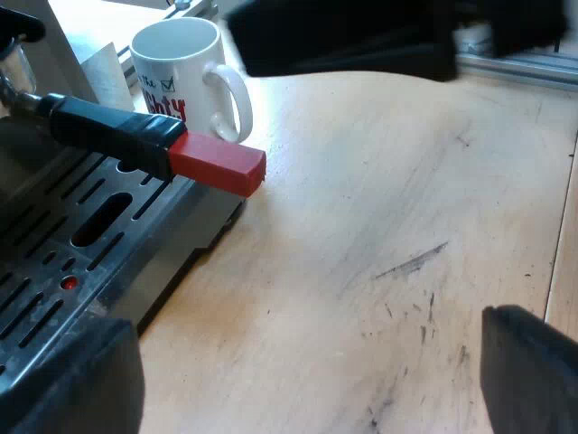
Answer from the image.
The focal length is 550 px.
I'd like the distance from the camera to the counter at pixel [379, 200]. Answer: 463 millimetres
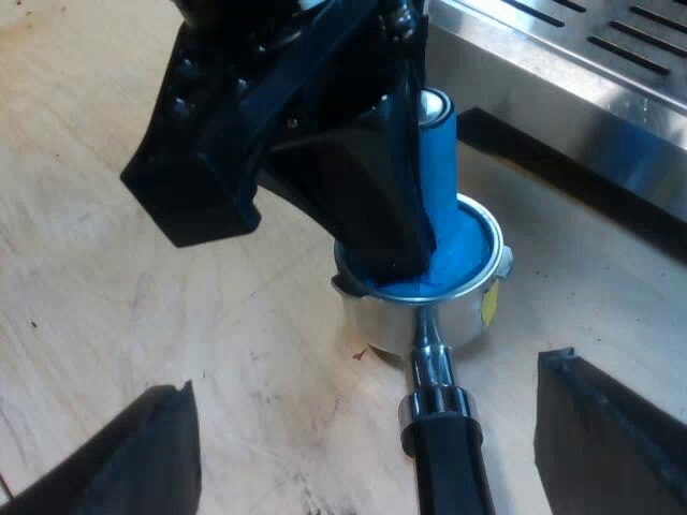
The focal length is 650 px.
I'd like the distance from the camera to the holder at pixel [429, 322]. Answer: 221 millimetres
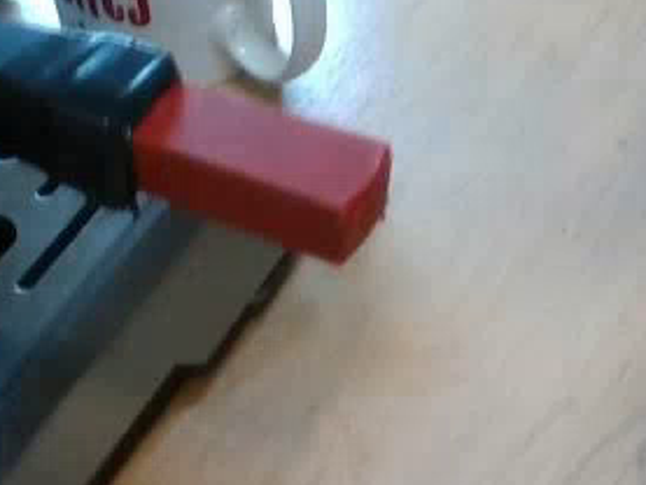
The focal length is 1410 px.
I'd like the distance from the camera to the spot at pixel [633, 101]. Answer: 501 millimetres
